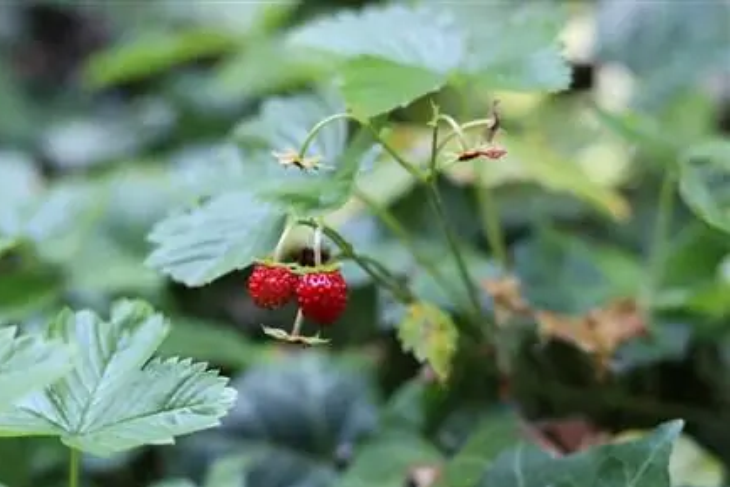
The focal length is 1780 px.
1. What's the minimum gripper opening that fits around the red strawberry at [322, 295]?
0.011 m
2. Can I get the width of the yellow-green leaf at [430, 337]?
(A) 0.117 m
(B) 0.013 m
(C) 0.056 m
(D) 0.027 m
(B)
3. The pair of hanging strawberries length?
0.021 m
